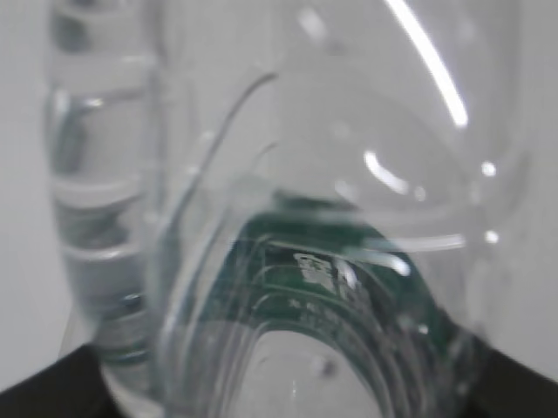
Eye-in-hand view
Input: From the camera, how far is pixel (475,96)?
Output: 316 millimeters
Input: If you measured straight from pixel (437,390) to pixel (347,37) with a ruler, what would you get?
Output: 286 millimeters
Input: Depth-wise, which is further back, pixel (420,364) or pixel (347,37)?
Output: pixel (347,37)
Input: Find the depth of pixel (491,405).
Output: 60 millimeters
Input: How far does the camera sit from pixel (437,390)?
Output: 75 millimeters
